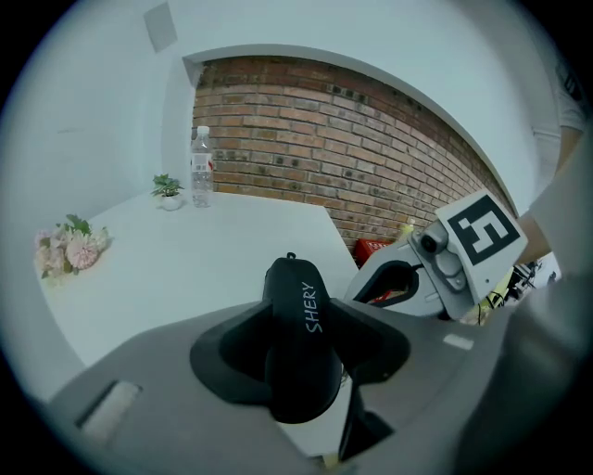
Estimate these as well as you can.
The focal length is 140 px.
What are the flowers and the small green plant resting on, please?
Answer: A white table
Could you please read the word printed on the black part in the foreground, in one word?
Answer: SHERY
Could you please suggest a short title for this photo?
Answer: Gripper Facing a Sparse Tabletop
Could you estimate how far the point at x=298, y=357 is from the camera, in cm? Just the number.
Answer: 7.6
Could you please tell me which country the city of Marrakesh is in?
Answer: Morocco
